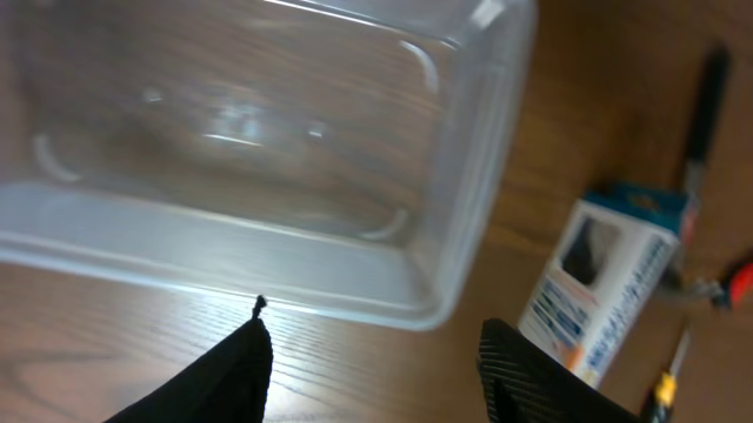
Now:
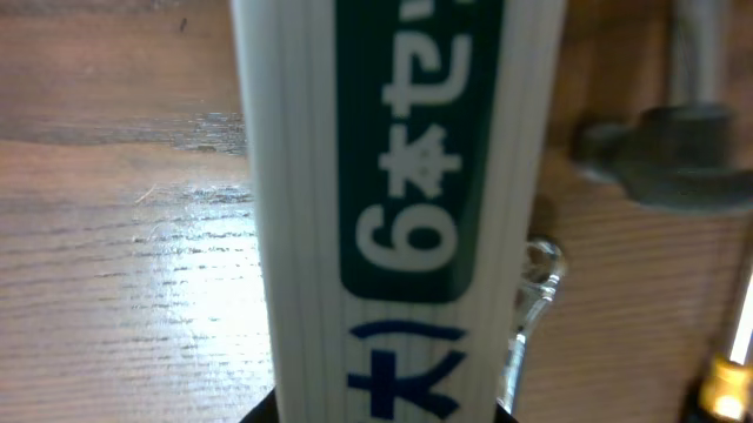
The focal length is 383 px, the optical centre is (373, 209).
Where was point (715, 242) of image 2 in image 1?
[671, 323]
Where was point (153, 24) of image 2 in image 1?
[524, 195]
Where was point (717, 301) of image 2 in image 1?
[667, 350]
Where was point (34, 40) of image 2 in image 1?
[490, 189]
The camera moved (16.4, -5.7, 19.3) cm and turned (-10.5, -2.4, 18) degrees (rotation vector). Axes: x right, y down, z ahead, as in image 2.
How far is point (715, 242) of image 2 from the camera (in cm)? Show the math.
In image 1: (671, 323)
Lens distortion: small
With the camera's turn undone = (671, 323) rotated by (10.5, 2.4, -18) degrees = (703, 153)
Shift in y = 153 - 242 = -89 px
Pixels from centre = 153 - 209 = -56 px
Depth = (focal length * move down - pixels from centre * move ahead) / shift = (383 * (-5.7) - (-56) * 19.3) / (-89) = (-2183.1 - (-1080.8)) / (-89) = -1102.3 / (-89) = 12.4 cm
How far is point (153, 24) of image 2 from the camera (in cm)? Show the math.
In image 1: (524, 195)
Lens distortion: small
With the camera's turn undone = (524, 195) rotated by (10.5, 2.4, -18) degrees = (525, 72)
Shift in x = 525 - 153 = 372 px
Pixels from centre = 525 - 373 = 152 px
Depth = (focal length * move right - pixels from centre * move ahead) / shift = (383 * 16.4 - 152 * 19.3) / 372 = (6281.2 - 2933.6) / 372 = 3347.6 / 372 = 9.0 cm
